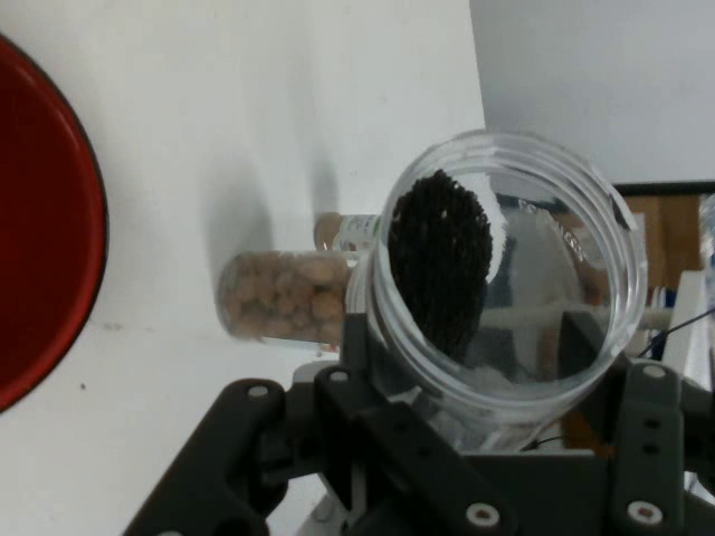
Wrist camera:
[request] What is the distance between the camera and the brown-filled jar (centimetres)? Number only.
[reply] 41.6
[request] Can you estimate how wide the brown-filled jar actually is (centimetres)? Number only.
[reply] 5.5
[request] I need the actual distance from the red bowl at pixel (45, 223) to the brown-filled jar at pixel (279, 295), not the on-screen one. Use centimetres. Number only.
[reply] 15.1
